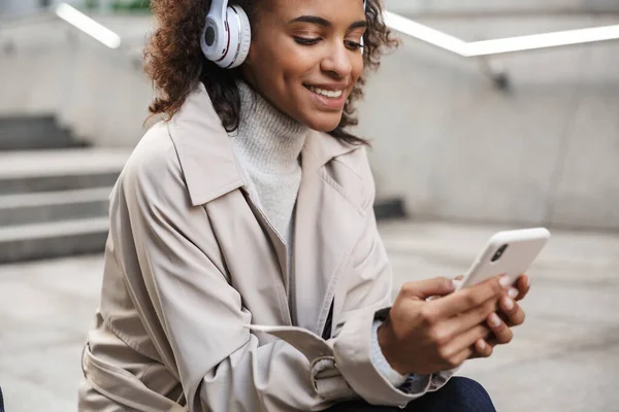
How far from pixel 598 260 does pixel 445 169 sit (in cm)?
209

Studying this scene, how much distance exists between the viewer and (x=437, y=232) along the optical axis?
6660mm

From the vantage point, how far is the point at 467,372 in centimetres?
348

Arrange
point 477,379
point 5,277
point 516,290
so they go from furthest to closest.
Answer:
point 5,277 → point 477,379 → point 516,290

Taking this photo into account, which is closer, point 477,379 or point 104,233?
point 477,379

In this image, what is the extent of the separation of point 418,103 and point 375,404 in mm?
5985

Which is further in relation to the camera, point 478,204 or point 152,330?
point 478,204

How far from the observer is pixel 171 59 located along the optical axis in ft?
6.27

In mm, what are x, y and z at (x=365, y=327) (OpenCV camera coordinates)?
(88, 190, 1510)

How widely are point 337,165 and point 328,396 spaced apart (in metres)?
0.61

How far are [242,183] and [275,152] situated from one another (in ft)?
0.55

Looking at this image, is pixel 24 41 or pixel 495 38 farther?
pixel 24 41

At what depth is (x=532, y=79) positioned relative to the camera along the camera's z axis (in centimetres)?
666

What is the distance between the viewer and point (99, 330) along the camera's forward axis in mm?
1963

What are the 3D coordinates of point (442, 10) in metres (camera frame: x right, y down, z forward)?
(1.01, -1.49, 7.33)

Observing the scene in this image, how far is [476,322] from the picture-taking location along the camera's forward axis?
144 cm

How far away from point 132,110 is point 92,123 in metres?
0.59

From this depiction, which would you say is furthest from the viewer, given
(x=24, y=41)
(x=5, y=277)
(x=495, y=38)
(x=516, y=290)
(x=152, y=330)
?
(x=24, y=41)

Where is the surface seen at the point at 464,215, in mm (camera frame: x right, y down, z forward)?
(1145, 72, 7105)

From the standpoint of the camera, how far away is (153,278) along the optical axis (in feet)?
5.65

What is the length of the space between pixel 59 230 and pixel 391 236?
86.6 inches

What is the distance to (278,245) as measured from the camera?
1.86 m

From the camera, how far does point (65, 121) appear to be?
33.4 ft
